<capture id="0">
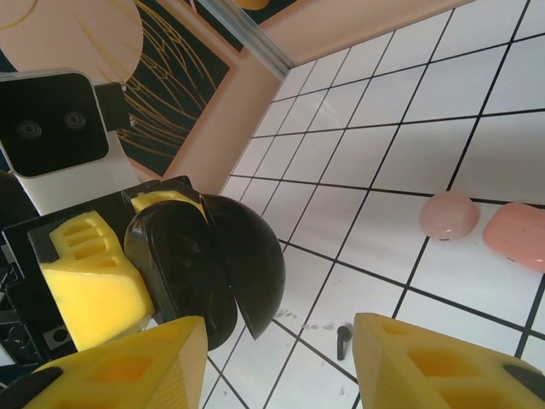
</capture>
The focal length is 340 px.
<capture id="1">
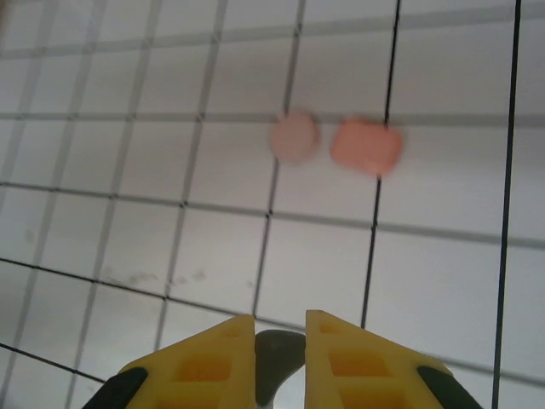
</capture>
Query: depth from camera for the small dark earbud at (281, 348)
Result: I'd say 0.096 metres.
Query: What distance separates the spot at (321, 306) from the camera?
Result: Roughly 0.300 metres.
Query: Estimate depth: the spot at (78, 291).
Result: It's roughly 0.391 metres from the lens.
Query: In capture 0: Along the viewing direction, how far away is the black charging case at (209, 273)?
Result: It's roughly 0.097 metres from the lens.
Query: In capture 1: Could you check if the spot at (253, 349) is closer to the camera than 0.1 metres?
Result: Yes
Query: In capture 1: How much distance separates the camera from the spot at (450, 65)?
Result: Depth: 0.301 metres.
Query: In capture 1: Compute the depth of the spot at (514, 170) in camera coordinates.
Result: Estimated at 0.270 metres.
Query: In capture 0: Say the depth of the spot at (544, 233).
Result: It's roughly 0.244 metres from the lens.
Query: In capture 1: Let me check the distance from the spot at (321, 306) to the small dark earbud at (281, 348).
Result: I'd say 0.213 metres.
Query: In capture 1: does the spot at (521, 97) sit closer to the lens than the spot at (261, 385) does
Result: No
